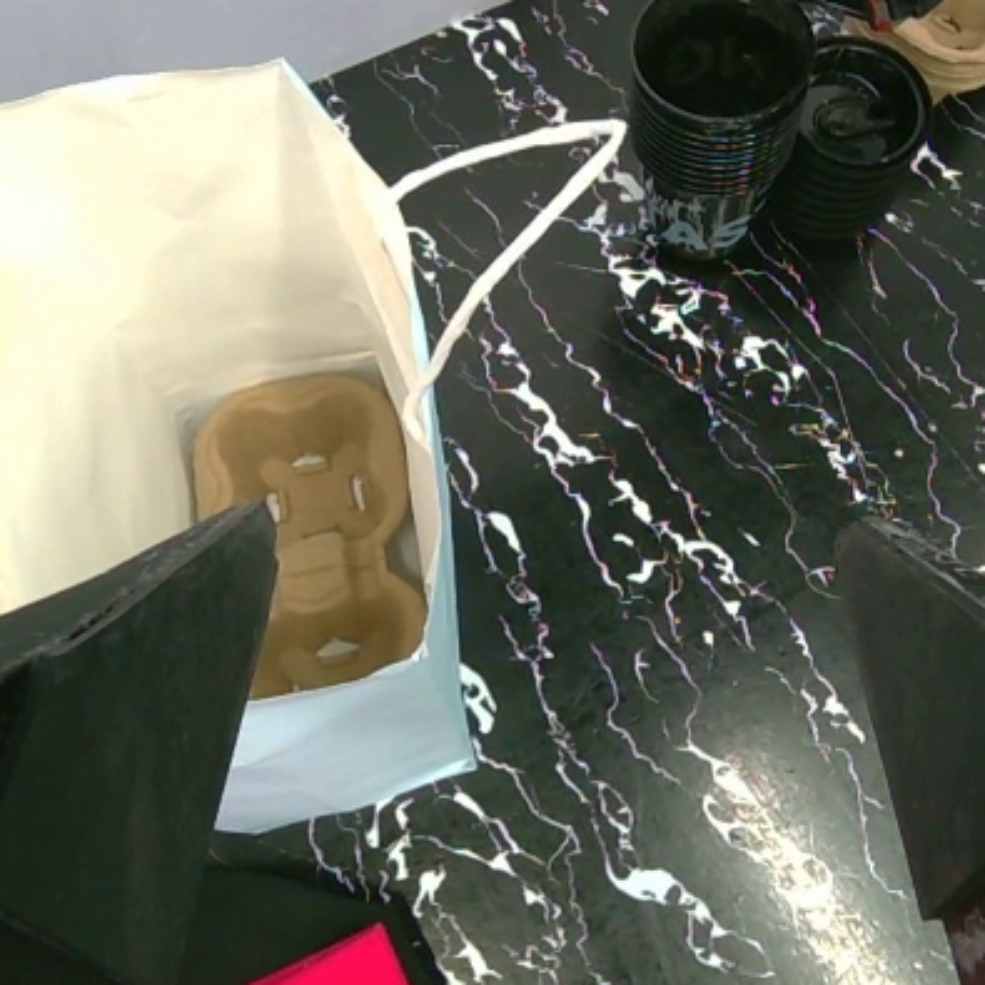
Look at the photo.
The brown pulp cup carrier at [310, 442] lies ahead of the gripper tips, along the gripper axis, by 9.8 in.
To line the gripper up with the white bag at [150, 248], it needs to move 6.5 in to the left.
The approach depth from the fingertips to the white bag is about 8.4 in.
The lateral shift required before the jaws line up with the black cup at [726, 48] is 3.2 in to the right.
The off-center distance of the brown pulp cup carrier at [310, 442] from the gripper centerline is 5.6 in to the left.
Moving straight along its axis, the tool tip reaches the level of the black cup at [726, 48] after 15.6 in.
